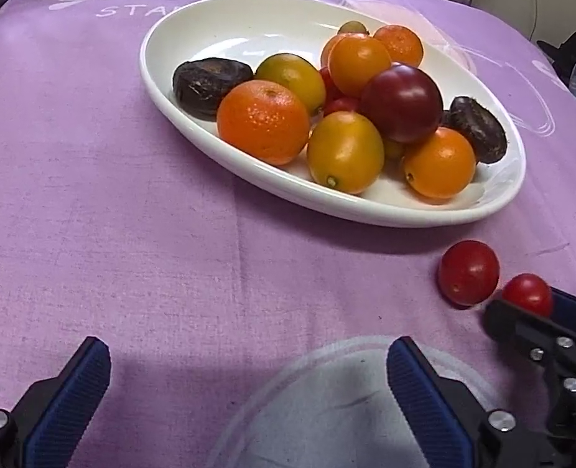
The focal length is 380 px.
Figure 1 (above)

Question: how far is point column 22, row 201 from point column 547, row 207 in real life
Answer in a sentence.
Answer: Point column 22, row 201 lies at a distance from point column 547, row 207 of about 33.8 centimetres.

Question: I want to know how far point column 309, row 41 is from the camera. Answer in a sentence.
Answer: Looking through the camera, point column 309, row 41 is about 28.8 centimetres away.

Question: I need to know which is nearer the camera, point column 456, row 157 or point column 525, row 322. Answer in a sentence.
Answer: Comparing point column 456, row 157 and point column 525, row 322, the smaller distance from the camera belongs to point column 525, row 322.

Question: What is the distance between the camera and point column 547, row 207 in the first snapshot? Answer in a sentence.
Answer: Looking through the camera, point column 547, row 207 in the first snapshot is about 24.3 centimetres away.

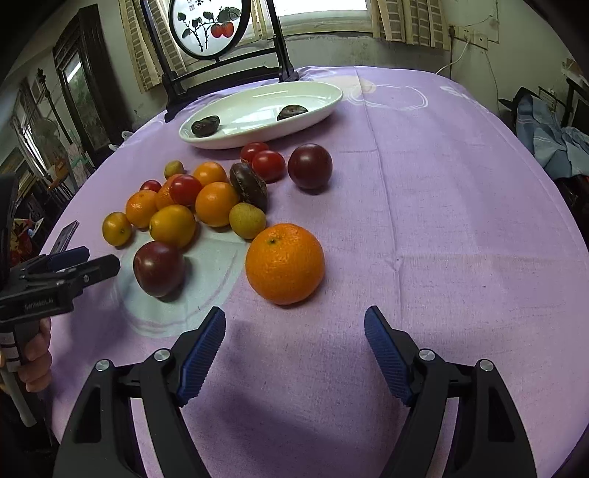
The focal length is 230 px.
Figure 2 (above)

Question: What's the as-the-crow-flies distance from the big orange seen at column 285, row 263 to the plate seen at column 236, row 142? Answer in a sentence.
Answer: The plate seen at column 236, row 142 lies at a distance from the big orange seen at column 285, row 263 of about 18.4 centimetres.

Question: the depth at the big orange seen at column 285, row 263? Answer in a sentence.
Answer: The big orange seen at column 285, row 263 is at a depth of 11.2 centimetres.

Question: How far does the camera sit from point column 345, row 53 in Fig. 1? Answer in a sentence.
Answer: Point column 345, row 53 in Fig. 1 has a depth from the camera of 18.3 centimetres.

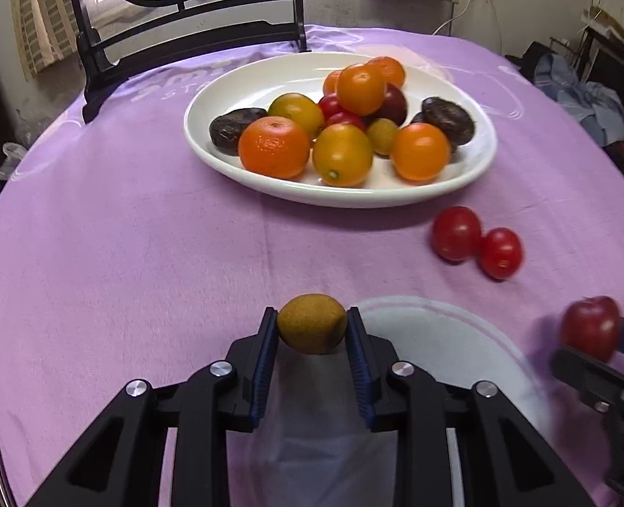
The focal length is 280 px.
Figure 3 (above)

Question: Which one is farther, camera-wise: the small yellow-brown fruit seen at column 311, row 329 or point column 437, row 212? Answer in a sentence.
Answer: Between point column 437, row 212 and the small yellow-brown fruit seen at column 311, row 329, the one that lies farther from the camera is point column 437, row 212.

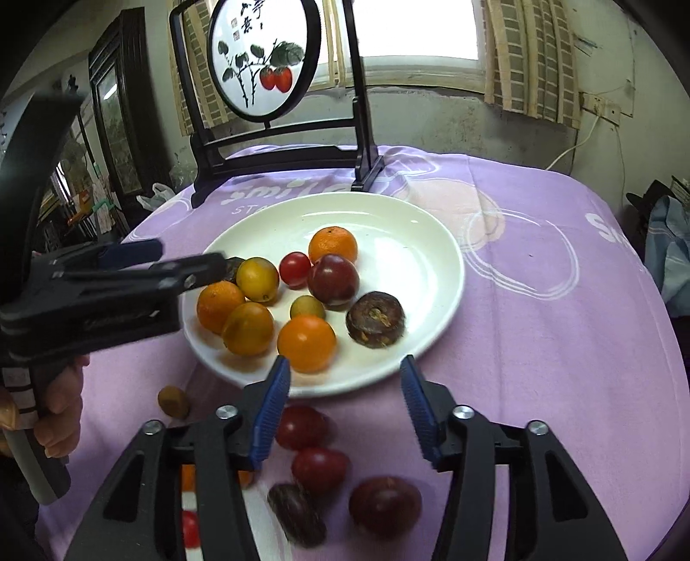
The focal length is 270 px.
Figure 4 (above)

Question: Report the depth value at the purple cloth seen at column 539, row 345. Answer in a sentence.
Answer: The distance from the camera to the purple cloth seen at column 539, row 345 is 16.8 centimetres.

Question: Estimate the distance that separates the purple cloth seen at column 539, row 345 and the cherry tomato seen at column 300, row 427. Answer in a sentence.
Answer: The distance of the purple cloth seen at column 539, row 345 from the cherry tomato seen at column 300, row 427 is about 18.6 centimetres.

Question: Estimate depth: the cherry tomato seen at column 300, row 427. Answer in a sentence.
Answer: The cherry tomato seen at column 300, row 427 has a depth from the camera of 13.8 centimetres.

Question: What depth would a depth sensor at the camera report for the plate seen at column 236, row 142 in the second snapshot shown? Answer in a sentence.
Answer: The plate seen at column 236, row 142 in the second snapshot shown appears at a camera distance of 22.8 centimetres.

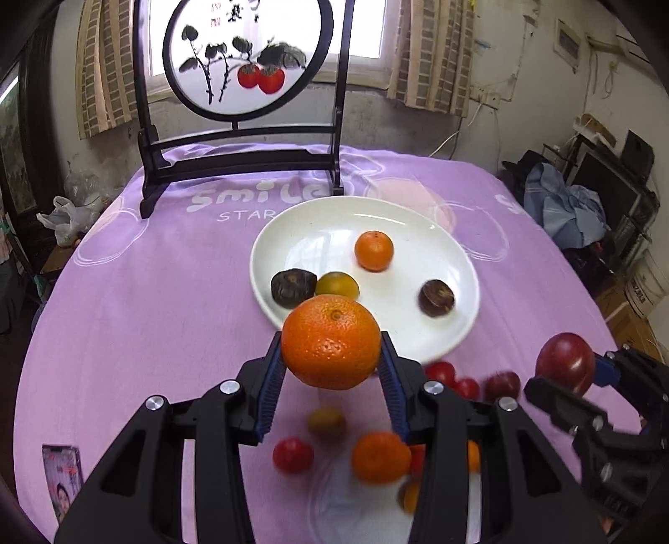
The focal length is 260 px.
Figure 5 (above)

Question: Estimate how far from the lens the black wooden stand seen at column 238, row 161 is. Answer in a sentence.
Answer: From where the picture was taken, the black wooden stand seen at column 238, row 161 is about 40.0 centimetres away.

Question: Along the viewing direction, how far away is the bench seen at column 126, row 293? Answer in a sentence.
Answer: From where the picture was taken, the bench seen at column 126, row 293 is about 24.2 centimetres away.

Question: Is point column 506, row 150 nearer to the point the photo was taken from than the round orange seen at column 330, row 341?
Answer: no

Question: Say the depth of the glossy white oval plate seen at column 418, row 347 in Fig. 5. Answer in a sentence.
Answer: The estimated depth of the glossy white oval plate seen at column 418, row 347 in Fig. 5 from the camera is 23.0 centimetres.

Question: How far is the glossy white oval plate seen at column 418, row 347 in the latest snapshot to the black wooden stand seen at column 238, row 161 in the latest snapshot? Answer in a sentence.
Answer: Between the glossy white oval plate seen at column 418, row 347 in the latest snapshot and the black wooden stand seen at column 238, row 161 in the latest snapshot, the distance is 40.2 centimetres.

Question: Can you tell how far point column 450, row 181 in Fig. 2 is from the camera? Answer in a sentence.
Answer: The camera sees point column 450, row 181 in Fig. 2 at a depth of 17.1 centimetres.

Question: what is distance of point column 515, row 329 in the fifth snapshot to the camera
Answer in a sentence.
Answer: The photo places point column 515, row 329 in the fifth snapshot at a depth of 25.6 centimetres.

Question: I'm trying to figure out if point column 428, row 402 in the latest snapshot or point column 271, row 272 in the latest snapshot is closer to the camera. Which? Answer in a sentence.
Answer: Of the two, point column 428, row 402 in the latest snapshot and point column 271, row 272 in the latest snapshot, the one nearest the camera is point column 428, row 402 in the latest snapshot.

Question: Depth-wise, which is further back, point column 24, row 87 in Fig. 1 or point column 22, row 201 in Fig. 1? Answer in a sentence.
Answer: Seen from the camera, of point column 24, row 87 in Fig. 1 and point column 22, row 201 in Fig. 1 the further one is point column 24, row 87 in Fig. 1.

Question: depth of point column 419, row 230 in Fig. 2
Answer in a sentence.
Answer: Point column 419, row 230 in Fig. 2 appears at a camera distance of 14.7 centimetres.

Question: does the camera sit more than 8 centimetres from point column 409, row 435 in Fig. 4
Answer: yes

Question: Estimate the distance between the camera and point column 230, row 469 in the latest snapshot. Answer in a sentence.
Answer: The camera sees point column 230, row 469 in the latest snapshot at a depth of 4.4 centimetres.

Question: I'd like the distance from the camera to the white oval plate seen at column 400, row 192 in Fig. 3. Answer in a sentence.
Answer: Looking through the camera, the white oval plate seen at column 400, row 192 in Fig. 3 is about 12.9 centimetres away.

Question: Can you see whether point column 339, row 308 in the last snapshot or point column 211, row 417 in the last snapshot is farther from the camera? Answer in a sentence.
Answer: Between point column 339, row 308 in the last snapshot and point column 211, row 417 in the last snapshot, the more distant from the lens is point column 339, row 308 in the last snapshot.

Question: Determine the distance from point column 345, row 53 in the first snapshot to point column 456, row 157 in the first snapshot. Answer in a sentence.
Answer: Going straight from point column 345, row 53 in the first snapshot to point column 456, row 157 in the first snapshot covers 7.8 centimetres.

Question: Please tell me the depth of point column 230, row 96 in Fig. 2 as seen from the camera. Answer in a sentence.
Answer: The photo places point column 230, row 96 in Fig. 2 at a depth of 35.9 centimetres.

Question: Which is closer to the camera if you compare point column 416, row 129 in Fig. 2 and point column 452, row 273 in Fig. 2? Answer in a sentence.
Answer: Measured from the camera, the closer of point column 416, row 129 in Fig. 2 and point column 452, row 273 in Fig. 2 is point column 452, row 273 in Fig. 2.

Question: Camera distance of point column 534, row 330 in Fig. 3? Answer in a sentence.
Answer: The distance between the lens and point column 534, row 330 in Fig. 3 is 12.3 centimetres.

